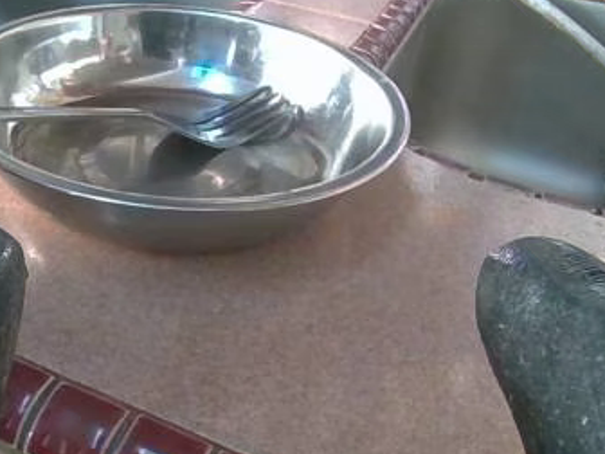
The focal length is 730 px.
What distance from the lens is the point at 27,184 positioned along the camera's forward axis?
17.8 centimetres

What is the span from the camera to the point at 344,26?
38.4 cm

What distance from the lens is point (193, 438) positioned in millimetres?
152

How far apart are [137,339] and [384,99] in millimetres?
114

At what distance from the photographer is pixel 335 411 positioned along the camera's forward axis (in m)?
0.17

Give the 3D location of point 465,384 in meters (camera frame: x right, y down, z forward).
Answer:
(0.038, 0.037, 0.180)

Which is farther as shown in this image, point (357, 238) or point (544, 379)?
point (357, 238)

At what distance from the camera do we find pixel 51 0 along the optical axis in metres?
0.64

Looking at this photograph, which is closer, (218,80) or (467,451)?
(467,451)

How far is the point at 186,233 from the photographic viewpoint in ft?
0.60

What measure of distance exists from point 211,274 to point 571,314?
0.414ft

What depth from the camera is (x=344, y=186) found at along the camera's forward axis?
0.19m

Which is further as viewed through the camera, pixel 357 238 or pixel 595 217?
pixel 595 217

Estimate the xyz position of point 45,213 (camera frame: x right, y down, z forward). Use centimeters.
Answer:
(-7.7, -0.4, 21.1)

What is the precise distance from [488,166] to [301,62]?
34.5cm

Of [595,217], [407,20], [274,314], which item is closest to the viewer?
[274,314]

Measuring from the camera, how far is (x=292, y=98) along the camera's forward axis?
27.0 centimetres

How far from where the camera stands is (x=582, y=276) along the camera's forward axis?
0.09 m

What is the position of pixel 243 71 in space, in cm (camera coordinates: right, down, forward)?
(-2.3, -6.0, 27.8)

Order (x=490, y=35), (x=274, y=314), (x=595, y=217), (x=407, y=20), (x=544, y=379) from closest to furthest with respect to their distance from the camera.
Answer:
(x=544, y=379), (x=274, y=314), (x=595, y=217), (x=407, y=20), (x=490, y=35)

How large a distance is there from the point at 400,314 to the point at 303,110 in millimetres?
98

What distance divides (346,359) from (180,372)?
0.133ft

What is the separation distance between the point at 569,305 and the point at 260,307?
0.11m
